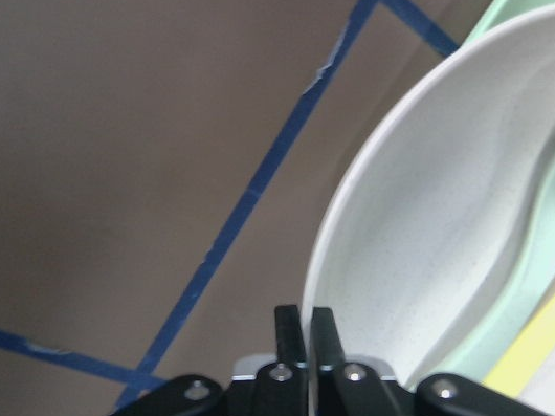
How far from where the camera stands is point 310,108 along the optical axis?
251 millimetres

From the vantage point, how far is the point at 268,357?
123mm

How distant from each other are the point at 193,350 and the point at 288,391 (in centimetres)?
18.6

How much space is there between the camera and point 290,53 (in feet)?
0.784

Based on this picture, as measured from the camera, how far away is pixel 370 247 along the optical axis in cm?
16.9

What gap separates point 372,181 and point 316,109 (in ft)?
0.352

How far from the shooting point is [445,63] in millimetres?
144

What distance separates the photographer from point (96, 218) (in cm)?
23.5

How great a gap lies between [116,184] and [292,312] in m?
0.129

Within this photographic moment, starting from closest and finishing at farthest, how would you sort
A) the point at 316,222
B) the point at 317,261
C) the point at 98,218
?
the point at 317,261
the point at 98,218
the point at 316,222

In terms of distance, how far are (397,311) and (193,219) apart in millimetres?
116

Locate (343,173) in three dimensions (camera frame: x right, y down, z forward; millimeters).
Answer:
(36, -19, 270)

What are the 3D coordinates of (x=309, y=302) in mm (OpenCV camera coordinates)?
(9, 28, 145)

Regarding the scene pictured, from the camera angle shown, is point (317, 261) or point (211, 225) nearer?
point (317, 261)

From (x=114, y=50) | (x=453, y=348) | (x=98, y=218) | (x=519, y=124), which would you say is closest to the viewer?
(x=519, y=124)

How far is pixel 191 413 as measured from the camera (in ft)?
0.330

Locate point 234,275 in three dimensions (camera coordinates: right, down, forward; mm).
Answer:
(-24, 37, 269)

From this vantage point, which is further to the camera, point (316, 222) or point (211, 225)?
point (316, 222)

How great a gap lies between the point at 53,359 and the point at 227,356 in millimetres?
94

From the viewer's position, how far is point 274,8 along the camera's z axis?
229 mm

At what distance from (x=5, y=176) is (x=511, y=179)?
0.209 metres

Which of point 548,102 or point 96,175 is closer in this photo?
point 548,102

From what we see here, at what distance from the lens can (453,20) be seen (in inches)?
10.26
